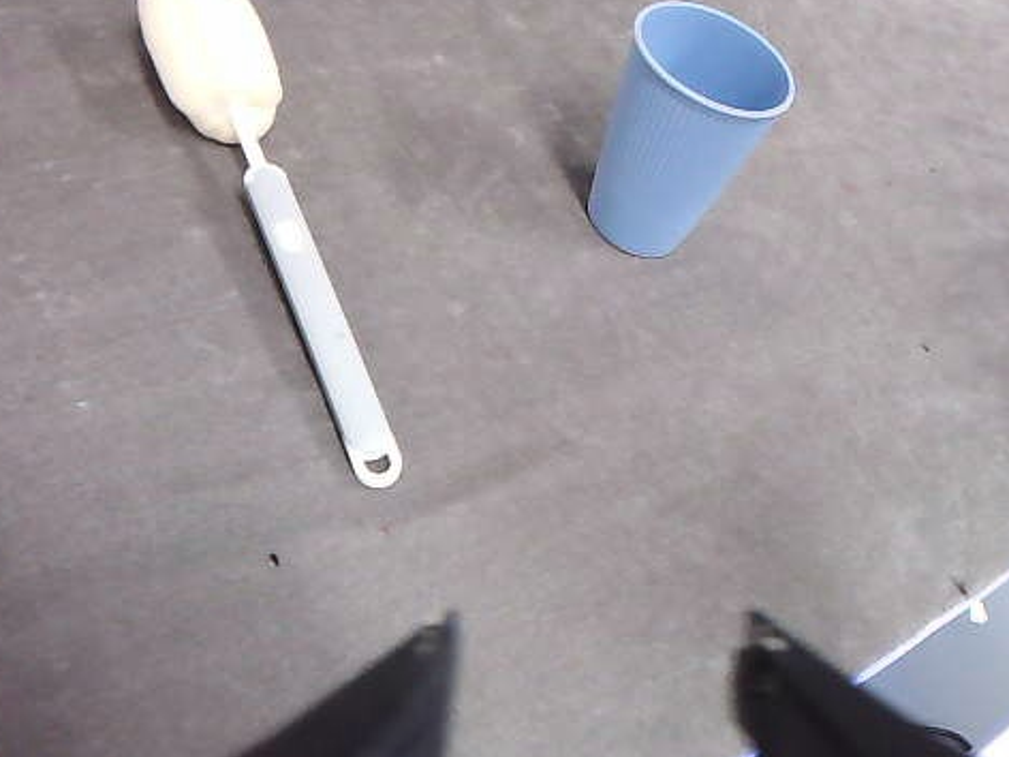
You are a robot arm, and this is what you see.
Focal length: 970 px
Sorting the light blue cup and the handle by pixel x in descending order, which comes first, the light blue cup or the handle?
the light blue cup
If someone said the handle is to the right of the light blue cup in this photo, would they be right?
no
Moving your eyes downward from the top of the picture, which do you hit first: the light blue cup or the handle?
the light blue cup
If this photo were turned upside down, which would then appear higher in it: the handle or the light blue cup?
the handle
